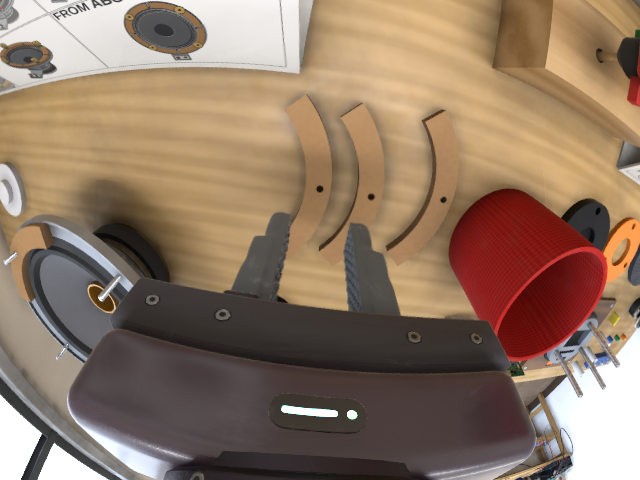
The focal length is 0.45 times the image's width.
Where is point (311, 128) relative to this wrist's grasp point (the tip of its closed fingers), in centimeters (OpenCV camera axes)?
(-0.5, -7.9, 3.9)

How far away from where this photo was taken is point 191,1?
0.357ft

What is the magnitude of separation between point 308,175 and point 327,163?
1.8 centimetres

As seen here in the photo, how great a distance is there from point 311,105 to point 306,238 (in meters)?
0.112

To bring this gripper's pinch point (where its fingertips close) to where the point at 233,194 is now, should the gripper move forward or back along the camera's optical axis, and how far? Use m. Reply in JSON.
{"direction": "forward", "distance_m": 0.078}

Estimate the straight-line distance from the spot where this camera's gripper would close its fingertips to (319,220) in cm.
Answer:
7.8

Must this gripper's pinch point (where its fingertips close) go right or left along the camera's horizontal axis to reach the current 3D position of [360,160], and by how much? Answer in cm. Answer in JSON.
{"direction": "right", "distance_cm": 3.2}

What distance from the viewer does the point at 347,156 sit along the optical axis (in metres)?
0.223

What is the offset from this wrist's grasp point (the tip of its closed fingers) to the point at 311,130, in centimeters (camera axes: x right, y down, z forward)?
(-0.5, -7.8, 4.0)

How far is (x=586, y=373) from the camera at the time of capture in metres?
1.507

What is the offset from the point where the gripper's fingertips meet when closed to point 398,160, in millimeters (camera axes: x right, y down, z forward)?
(65, -61, 59)

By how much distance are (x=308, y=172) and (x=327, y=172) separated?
0.015m

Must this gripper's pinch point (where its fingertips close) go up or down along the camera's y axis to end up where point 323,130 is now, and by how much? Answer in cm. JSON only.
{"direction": "up", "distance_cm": 7.7}

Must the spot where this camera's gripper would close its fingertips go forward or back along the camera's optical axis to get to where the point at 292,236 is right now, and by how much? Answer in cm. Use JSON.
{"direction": "forward", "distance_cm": 8.6}

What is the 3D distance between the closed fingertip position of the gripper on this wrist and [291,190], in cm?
8.7

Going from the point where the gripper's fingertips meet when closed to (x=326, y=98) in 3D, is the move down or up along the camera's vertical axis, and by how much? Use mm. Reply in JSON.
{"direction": "up", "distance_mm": 103}

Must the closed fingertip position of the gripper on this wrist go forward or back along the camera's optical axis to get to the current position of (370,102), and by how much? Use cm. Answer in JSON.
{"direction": "forward", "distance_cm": 3.7}

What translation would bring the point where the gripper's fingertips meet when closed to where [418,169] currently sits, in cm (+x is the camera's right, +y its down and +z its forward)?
(8.3, -5.5, 6.2)

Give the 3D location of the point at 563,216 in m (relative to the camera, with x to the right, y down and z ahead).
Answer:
(0.265, -0.026, 0.235)

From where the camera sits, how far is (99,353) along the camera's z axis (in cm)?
4.9
